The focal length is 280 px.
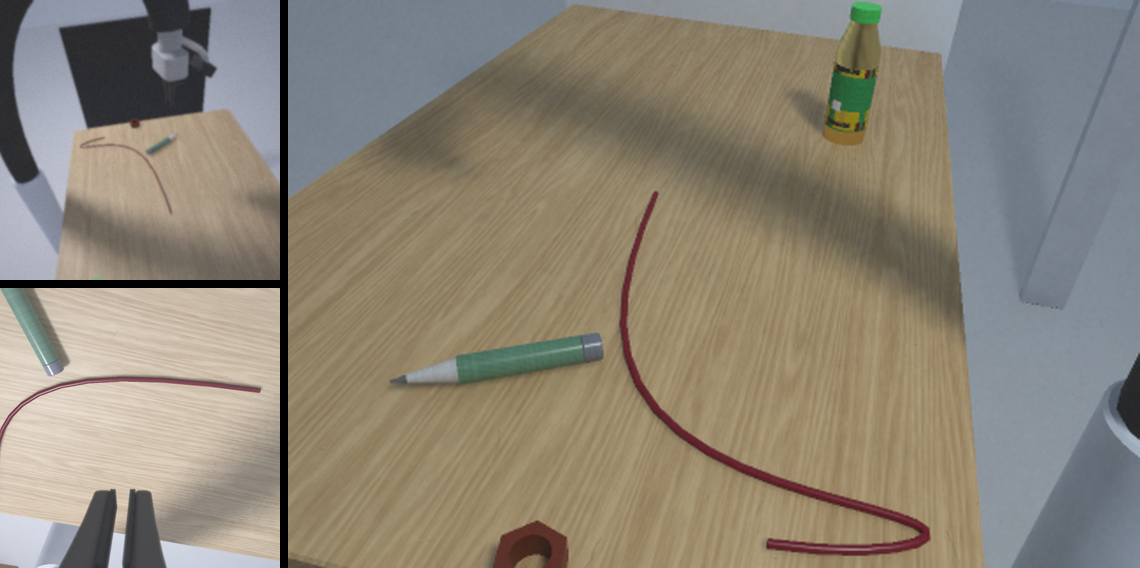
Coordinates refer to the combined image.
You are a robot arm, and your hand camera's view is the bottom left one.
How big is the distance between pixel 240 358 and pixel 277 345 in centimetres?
3.8

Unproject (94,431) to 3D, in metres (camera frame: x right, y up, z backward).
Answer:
(-0.055, -0.004, -0.352)

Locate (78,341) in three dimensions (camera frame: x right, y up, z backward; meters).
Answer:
(-0.064, 0.091, -0.298)

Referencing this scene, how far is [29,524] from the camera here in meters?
1.535

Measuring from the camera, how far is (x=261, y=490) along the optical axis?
384 millimetres

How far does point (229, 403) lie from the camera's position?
0.323m

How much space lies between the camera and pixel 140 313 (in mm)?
281

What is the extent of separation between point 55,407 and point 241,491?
268mm

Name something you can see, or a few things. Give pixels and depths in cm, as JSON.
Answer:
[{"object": "marker", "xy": [33, 329], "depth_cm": 27.8}]

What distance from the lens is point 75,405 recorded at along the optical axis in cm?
33.6

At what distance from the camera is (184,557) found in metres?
1.605

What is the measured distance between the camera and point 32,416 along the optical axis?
347 mm

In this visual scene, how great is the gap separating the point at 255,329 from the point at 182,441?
0.149 m

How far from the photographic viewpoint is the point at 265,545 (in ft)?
1.440
